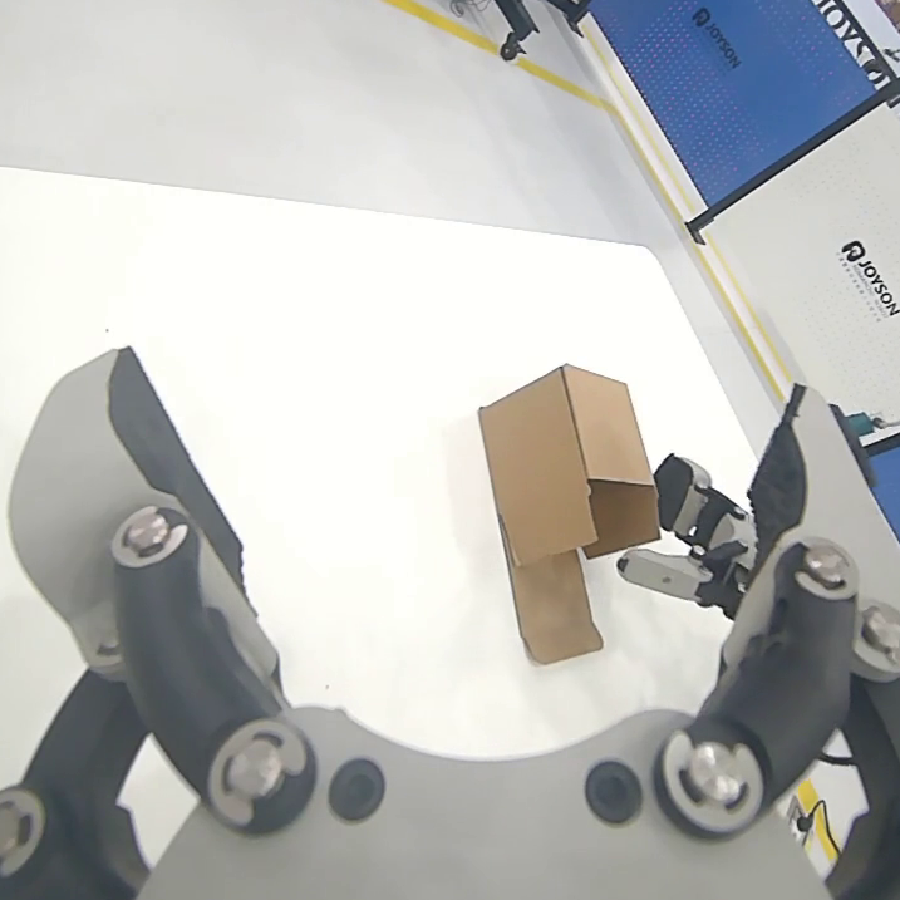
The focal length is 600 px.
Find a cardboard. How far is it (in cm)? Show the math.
Location: (569, 468)
Endpoints: (500, 525), (655, 496)
Size in the image = √((655 − 500)² + (525 − 496)²) = 158 px
Physical size ≈ 10.9 cm
Distance = focal length × physical size ÷ size in the image = 600 × 10.9 ÷ 158 = 41.4 cm
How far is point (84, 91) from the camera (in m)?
1.06
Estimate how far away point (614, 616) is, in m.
0.46
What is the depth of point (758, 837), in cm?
5.4
